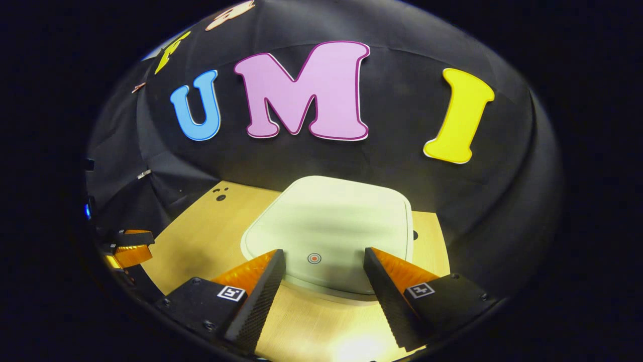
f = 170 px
Q: What is the depth value of point (230, 239)?
[1] 1350 millimetres [2] 463 millimetres [3] 791 millimetres [4] 2306 millimetres
A: [2] 463 millimetres
Q: What is the depth value of point (358, 246)?
[1] 160 millimetres [2] 97 millimetres [3] 267 millimetres
A: [1] 160 millimetres
Q: What is the depth value of point (311, 66)?
[1] 131 millimetres [2] 375 millimetres [3] 186 millimetres [4] 264 millimetres
A: [4] 264 millimetres
Q: What is the depth value of point (290, 208)?
[1] 209 millimetres [2] 110 millimetres
A: [1] 209 millimetres
